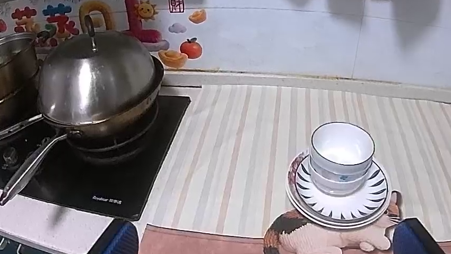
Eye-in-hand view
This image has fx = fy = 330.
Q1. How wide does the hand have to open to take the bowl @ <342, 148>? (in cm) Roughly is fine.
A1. I'd put it at 12cm.

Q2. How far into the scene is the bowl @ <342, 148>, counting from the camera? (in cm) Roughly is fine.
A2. I'd say 61cm.

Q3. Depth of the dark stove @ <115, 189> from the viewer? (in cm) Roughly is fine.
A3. It's about 63cm away.

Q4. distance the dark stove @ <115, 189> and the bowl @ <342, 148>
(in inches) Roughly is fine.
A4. My estimate is 19in.

